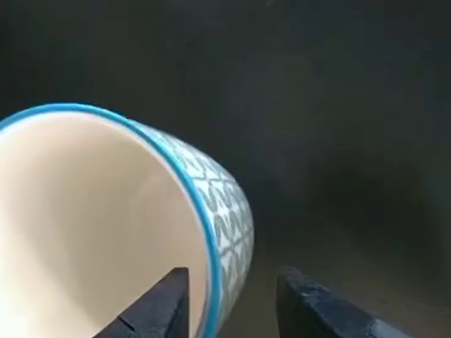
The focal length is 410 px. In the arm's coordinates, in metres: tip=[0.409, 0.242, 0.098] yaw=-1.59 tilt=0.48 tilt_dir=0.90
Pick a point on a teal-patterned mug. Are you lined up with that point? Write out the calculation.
Teal-patterned mug: pixel (91, 204)
Spot straight below the gripper: (301, 247)
Error right in the picture ≈ -0.070 m
Error up in the picture ≈ 0.023 m
Picture right, in the arm's axes = (cos(yaw), sin(yaw)) = (cos(-1.59), sin(-1.59)) = (-0.019, -1.000)
Picture up, in the arm's axes = (-sin(yaw), cos(yaw)) = (1.000, -0.019)
Move = error right × picture right + error up × picture up = -0.070 × (-0.019, -1.000) + 0.023 × (1.000, -0.019) = (0.024, 0.070) m
Target = tip + move = (0.409, 0.242) + (0.024, 0.070) = (0.433, 0.312) m
Distance to move = √(0.024² + 0.070²) = 0.074 m
Lined up (within 0.02 m)? 0.074 ≥ 0.02, so no
